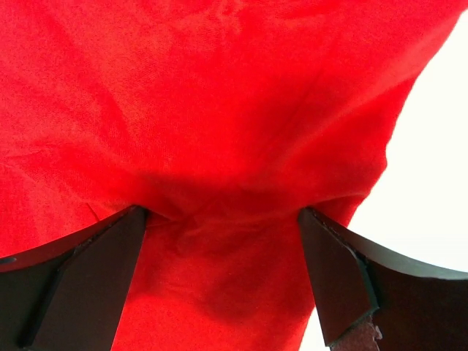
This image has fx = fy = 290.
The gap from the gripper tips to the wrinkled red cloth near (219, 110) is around 54 mm.
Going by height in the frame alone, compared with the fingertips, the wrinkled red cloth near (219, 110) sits higher.
